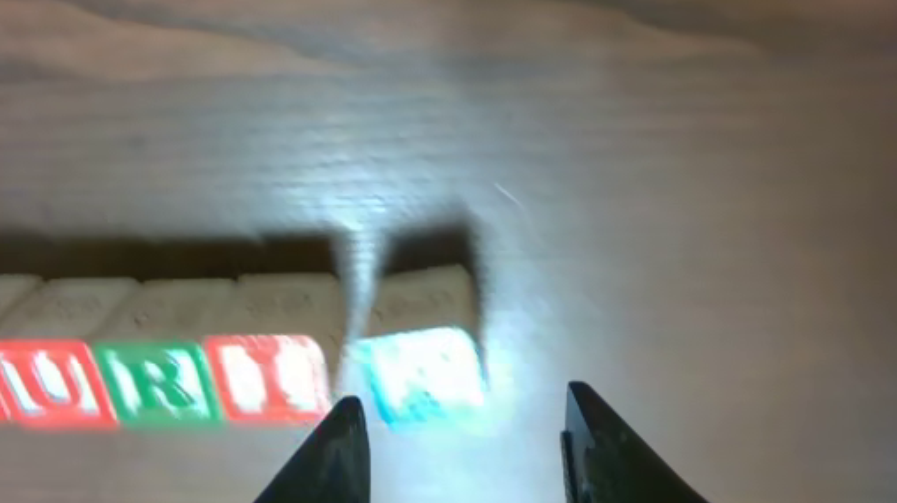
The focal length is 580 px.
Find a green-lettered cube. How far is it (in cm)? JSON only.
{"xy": [156, 371], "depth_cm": 15.3}
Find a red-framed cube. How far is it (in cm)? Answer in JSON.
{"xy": [45, 369], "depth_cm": 15.3}
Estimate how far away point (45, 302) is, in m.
0.164
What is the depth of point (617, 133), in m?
0.152
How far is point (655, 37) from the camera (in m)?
0.141
